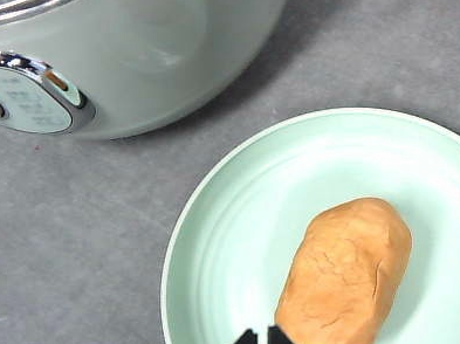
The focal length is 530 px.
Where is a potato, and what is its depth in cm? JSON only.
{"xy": [350, 260], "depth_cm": 24.4}
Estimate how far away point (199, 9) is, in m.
0.267
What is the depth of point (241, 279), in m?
0.311
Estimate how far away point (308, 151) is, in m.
0.316
